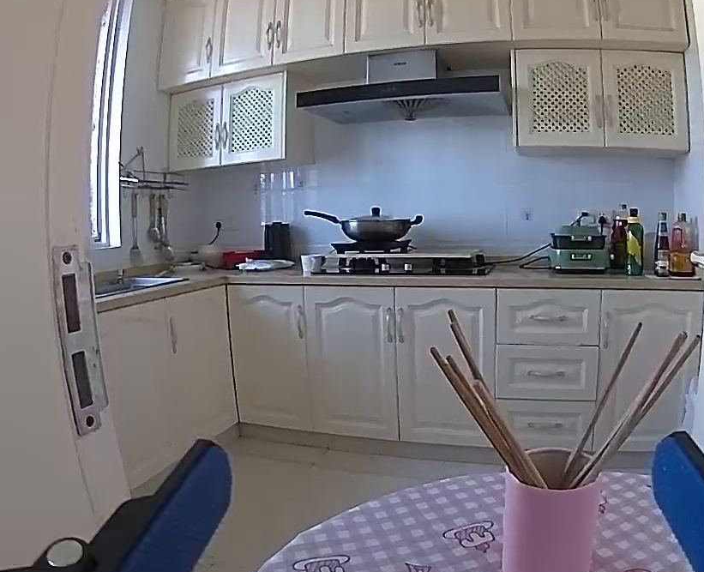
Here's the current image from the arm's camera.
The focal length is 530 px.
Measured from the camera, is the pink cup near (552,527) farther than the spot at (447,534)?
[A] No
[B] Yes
[A]

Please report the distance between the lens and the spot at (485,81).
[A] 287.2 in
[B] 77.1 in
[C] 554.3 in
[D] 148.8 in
[B]

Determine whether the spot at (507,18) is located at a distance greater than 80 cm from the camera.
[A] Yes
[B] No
[A]

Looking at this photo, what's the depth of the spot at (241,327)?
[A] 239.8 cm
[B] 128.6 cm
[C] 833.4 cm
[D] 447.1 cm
[A]

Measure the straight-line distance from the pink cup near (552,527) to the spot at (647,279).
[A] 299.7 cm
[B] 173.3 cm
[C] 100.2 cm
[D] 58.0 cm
[B]

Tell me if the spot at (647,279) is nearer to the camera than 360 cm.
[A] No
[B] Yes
[B]

